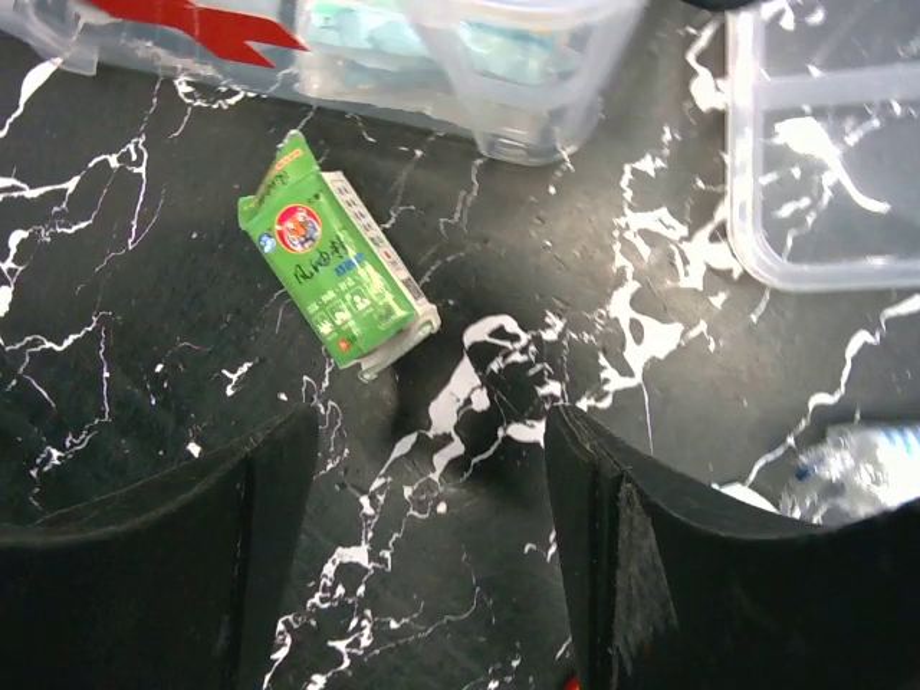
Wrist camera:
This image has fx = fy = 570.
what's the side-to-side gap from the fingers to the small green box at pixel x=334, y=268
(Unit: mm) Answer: left 31
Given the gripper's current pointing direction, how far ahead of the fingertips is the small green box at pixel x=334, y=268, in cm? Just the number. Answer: 5.2
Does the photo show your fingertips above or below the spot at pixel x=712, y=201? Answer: below
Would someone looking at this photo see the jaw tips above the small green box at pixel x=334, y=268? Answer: no
